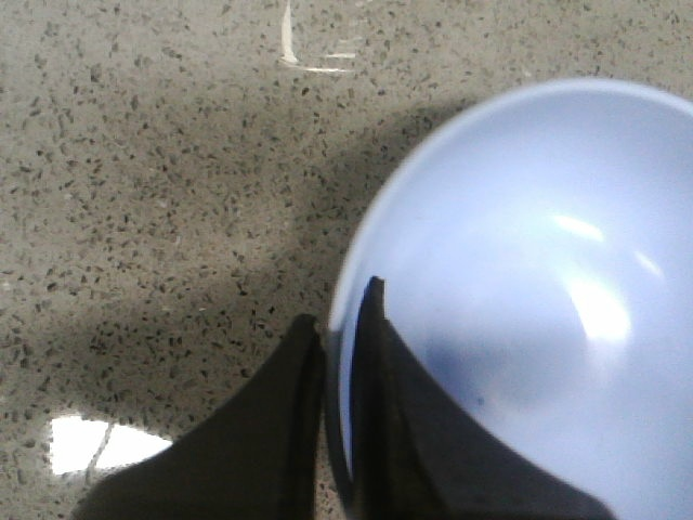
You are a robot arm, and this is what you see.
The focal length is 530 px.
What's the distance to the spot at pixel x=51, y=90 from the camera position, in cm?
About 15.8 cm

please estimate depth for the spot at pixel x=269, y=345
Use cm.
About 9.6 cm

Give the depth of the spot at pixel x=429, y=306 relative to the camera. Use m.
About 0.154 m

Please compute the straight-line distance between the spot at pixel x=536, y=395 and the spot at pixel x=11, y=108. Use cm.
About 17.6 cm

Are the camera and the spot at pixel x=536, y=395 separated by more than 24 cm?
Nope

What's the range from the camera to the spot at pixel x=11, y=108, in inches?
About 6.1 in

